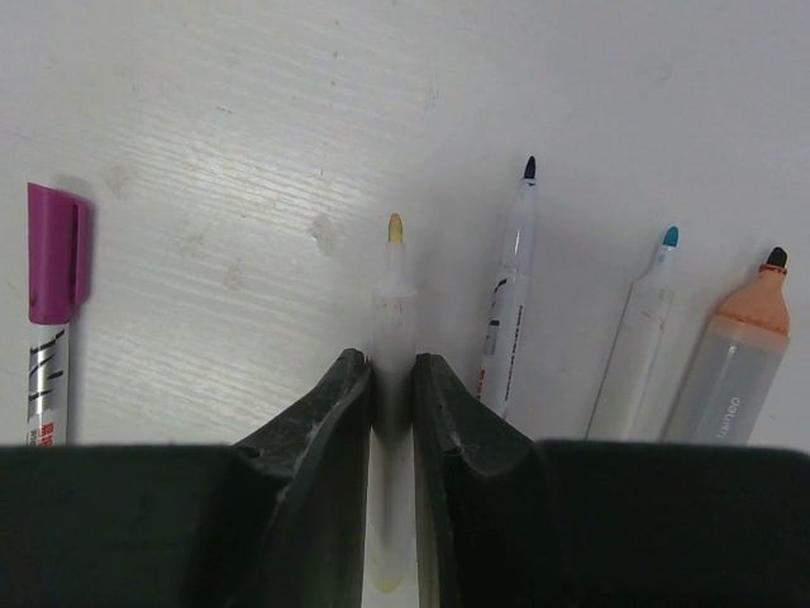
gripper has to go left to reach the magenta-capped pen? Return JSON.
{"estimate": true}
